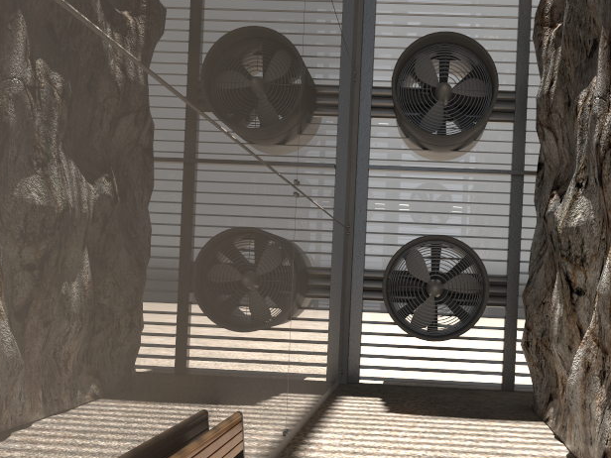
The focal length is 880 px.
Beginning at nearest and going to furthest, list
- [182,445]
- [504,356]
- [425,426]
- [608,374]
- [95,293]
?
[95,293], [182,445], [608,374], [425,426], [504,356]

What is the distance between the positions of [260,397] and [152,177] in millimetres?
3304

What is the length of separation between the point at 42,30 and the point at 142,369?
1661 millimetres

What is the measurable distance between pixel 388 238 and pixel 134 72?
1110cm

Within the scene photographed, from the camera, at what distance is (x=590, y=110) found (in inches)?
349

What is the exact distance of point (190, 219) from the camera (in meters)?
4.74

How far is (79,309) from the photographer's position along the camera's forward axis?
3259mm

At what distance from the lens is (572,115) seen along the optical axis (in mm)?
9703

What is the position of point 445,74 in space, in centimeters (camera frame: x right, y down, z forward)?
(228, -250, 1434)

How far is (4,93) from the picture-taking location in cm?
267

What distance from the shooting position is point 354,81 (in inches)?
572

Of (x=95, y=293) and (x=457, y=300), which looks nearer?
(x=95, y=293)

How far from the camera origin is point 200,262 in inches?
196

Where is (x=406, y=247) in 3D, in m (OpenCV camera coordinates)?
(1.51, 0.27, 13.13)

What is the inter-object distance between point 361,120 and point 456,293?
328cm

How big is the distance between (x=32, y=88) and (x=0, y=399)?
96cm

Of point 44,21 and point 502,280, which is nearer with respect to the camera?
point 44,21

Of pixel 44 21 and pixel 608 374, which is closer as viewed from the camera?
pixel 44 21

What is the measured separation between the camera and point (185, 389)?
15.5 ft

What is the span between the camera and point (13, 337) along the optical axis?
2.74 meters

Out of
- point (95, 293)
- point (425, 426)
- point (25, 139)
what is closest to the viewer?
point (25, 139)

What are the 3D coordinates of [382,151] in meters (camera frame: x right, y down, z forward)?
(1.29, -1.30, 14.77)

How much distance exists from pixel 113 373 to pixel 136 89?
1.19 metres
